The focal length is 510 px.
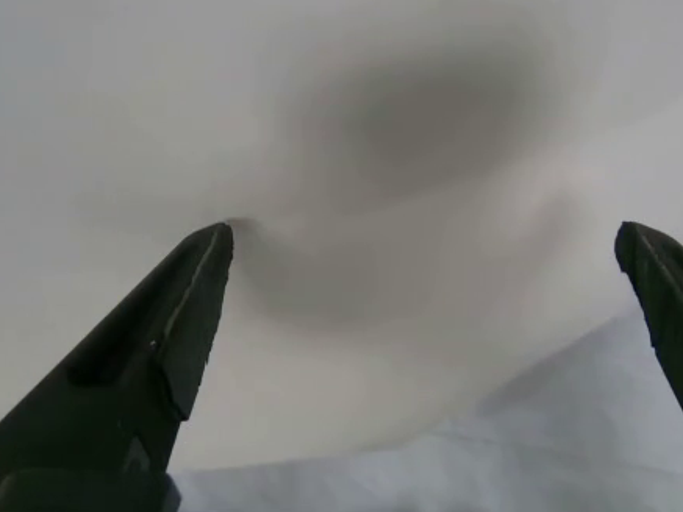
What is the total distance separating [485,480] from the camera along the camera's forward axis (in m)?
0.66

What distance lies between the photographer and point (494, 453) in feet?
2.18

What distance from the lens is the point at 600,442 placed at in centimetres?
61.2

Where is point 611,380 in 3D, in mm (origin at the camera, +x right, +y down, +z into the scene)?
(349, 162, 630)

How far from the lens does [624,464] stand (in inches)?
23.37

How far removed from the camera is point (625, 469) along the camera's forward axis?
59.1cm

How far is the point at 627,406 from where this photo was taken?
0.61m

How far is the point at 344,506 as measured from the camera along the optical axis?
73.9 centimetres

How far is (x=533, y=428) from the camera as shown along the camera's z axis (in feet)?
2.14

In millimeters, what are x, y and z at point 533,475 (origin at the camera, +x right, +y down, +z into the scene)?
(246, 282, 634)

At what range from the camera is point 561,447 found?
0.63m
